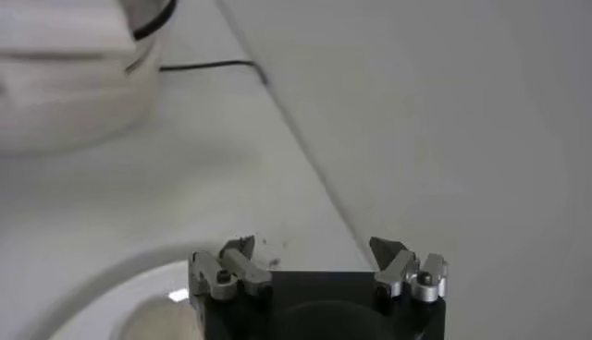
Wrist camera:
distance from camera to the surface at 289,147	18.5 inches
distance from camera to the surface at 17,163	11.5 inches
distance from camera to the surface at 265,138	17.8 inches
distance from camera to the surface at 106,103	14.1 inches
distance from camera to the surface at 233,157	16.2 inches
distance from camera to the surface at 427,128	14.4 inches
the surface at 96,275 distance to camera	11.2 inches
